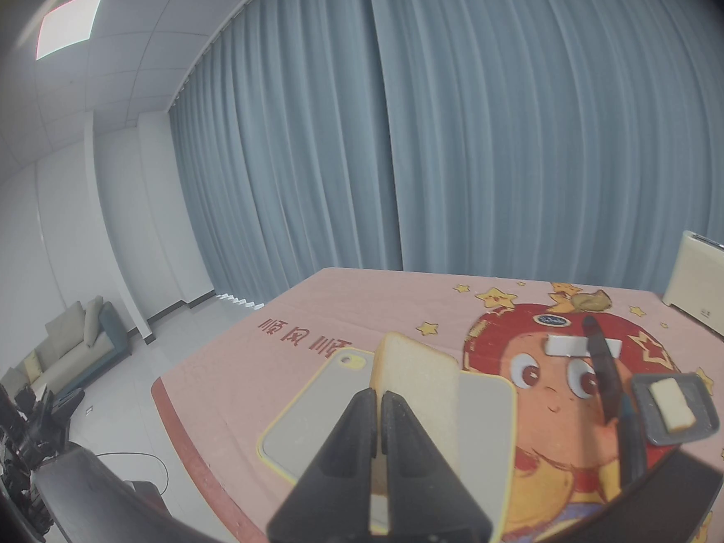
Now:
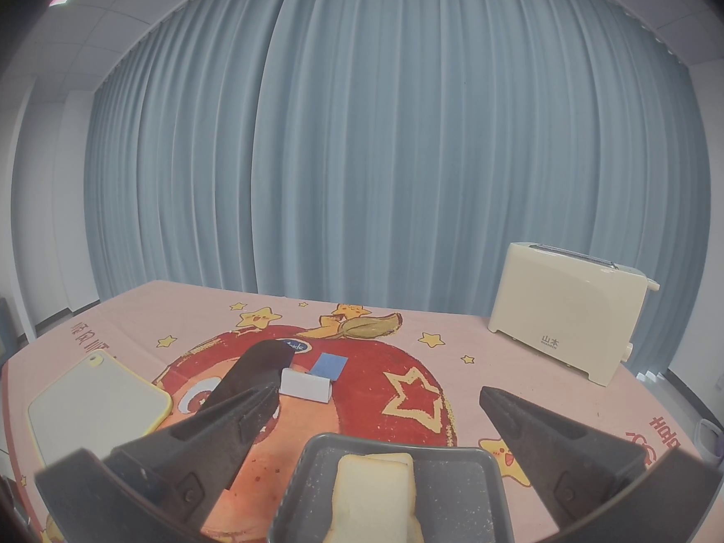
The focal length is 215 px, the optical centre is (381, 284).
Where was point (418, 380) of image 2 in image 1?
[648, 339]
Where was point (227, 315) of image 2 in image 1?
[463, 297]
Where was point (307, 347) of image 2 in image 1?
[566, 321]
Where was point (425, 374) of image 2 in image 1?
[648, 335]
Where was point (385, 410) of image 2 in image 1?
[644, 359]
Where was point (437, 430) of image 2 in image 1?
[671, 368]
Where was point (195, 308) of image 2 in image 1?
[419, 292]
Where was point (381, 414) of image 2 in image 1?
[644, 361]
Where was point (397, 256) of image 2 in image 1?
[546, 232]
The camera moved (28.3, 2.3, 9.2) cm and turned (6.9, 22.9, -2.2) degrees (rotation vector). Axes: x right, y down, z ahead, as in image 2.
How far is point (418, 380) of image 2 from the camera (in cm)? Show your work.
Match in image 1: (648, 339)
Lens distortion: too large to triangulate
Depth: about 24.3 cm
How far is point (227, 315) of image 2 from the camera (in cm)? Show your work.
Match in image 1: (463, 297)
Lens distortion: too large to triangulate
Depth: about 35.3 cm
